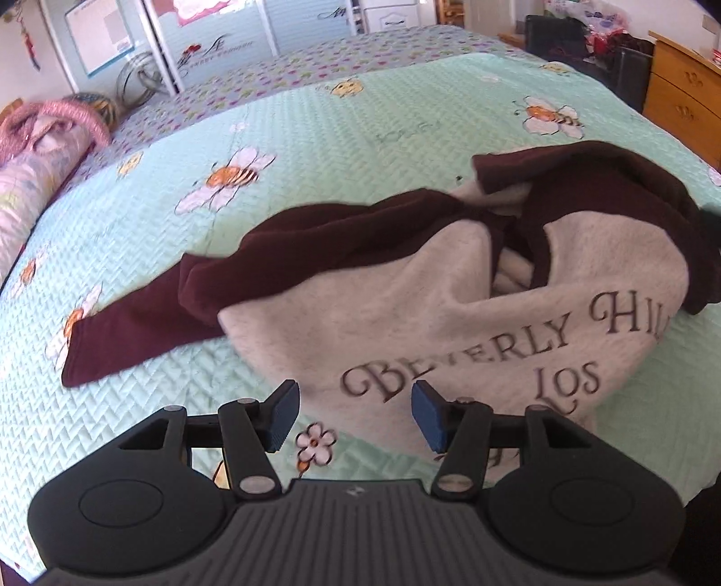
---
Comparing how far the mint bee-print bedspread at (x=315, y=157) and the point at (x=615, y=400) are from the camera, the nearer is the point at (x=615, y=400).
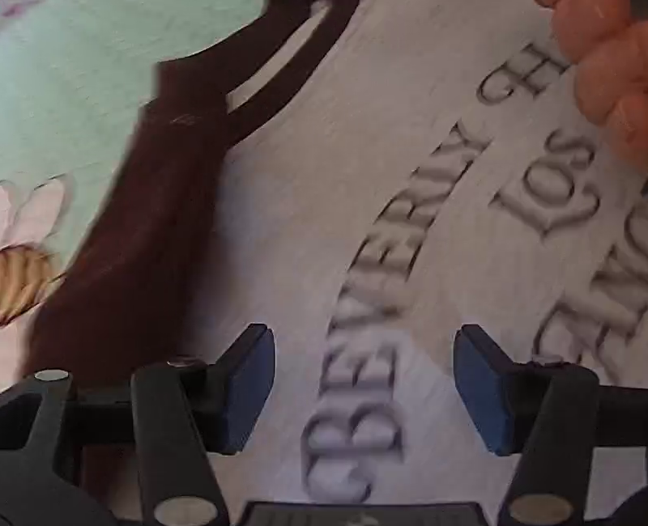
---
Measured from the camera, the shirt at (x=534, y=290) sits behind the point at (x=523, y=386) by 2.9 in.
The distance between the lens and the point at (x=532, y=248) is 7.1 in.
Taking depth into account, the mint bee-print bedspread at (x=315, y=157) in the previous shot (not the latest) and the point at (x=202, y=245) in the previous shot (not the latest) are 8.0 in apart.
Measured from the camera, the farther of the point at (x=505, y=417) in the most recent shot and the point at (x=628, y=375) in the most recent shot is the point at (x=628, y=375) in the most recent shot.
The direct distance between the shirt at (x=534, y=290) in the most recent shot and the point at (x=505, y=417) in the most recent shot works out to 3.3 in.
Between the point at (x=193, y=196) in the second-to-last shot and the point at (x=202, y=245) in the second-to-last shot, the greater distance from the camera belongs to the point at (x=193, y=196) in the second-to-last shot.
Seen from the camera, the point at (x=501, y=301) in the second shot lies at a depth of 6.8 in.
